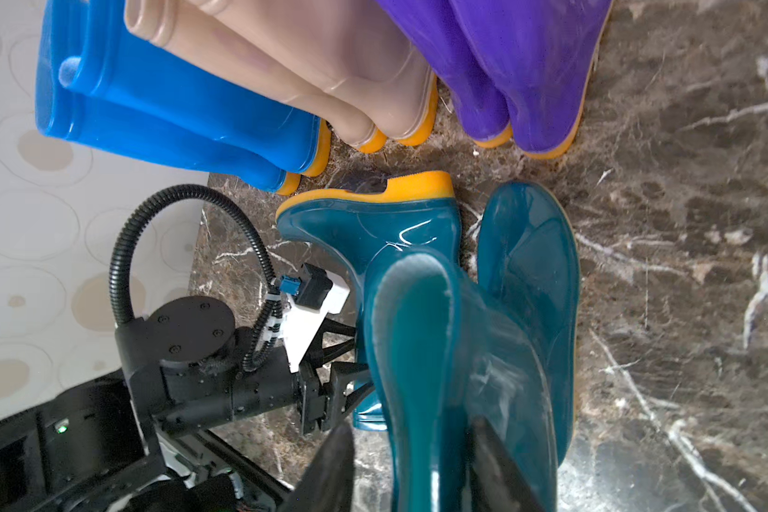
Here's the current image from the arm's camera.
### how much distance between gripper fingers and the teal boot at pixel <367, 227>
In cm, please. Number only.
28.0

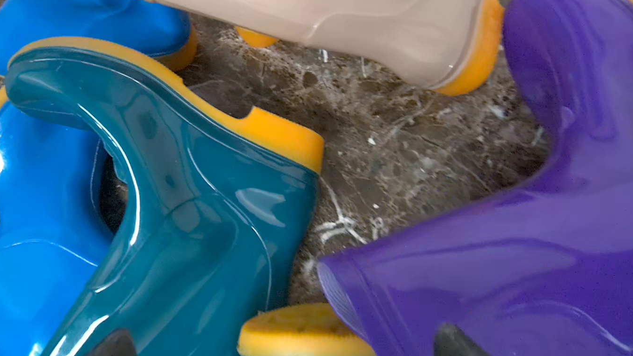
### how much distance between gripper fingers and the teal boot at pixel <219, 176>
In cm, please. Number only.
15.6

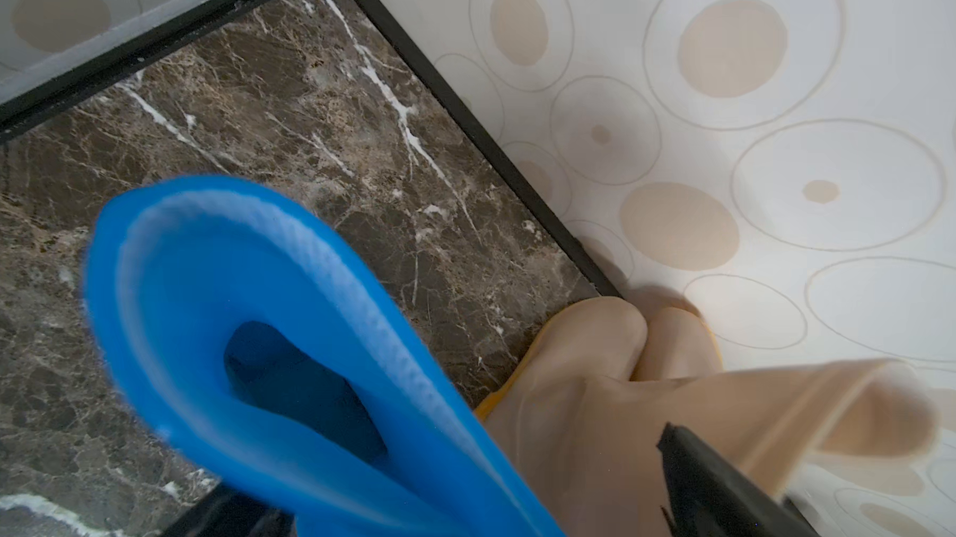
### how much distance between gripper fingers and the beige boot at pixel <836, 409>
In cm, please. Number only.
12.2

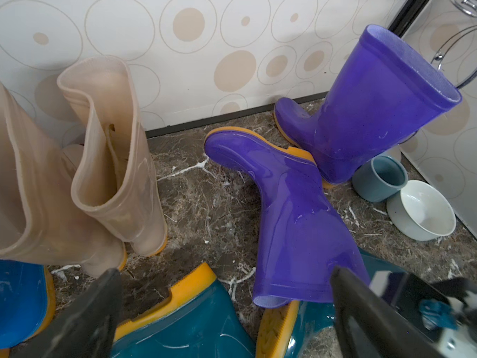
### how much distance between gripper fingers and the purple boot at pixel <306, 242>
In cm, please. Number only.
27.5

